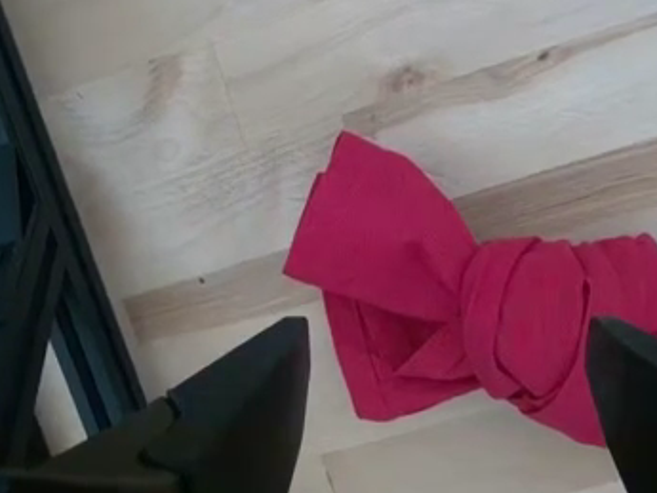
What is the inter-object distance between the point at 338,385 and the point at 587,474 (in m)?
0.119

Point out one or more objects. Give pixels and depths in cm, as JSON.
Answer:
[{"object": "knotted red cloth", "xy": [547, 313], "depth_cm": 21.1}]

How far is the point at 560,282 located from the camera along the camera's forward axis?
0.211 metres

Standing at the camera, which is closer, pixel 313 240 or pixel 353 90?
pixel 313 240

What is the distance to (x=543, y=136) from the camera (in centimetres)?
24.6

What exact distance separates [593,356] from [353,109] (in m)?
0.179

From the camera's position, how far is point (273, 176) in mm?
270

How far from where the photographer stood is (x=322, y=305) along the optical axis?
0.902 ft

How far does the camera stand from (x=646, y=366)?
0.265ft

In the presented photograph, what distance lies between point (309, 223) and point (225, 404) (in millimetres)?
148

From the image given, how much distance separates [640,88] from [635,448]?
0.643 feet

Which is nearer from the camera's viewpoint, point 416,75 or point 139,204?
point 416,75

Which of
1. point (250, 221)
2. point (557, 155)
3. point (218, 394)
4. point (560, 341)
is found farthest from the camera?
point (250, 221)

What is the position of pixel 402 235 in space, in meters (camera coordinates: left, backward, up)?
(-0.027, -0.216, 0.004)

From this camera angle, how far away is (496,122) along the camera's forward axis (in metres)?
0.249

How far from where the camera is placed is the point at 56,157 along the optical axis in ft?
0.933

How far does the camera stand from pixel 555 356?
0.211 m

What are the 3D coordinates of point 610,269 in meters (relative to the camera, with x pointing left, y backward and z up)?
(-0.100, -0.210, -0.008)
